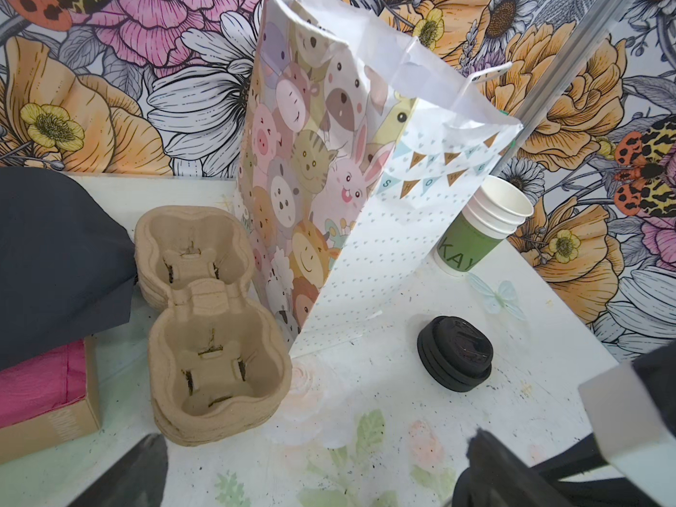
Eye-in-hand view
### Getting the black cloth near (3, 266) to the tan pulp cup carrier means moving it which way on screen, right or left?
Right

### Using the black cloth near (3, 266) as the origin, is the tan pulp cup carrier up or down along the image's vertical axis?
Down

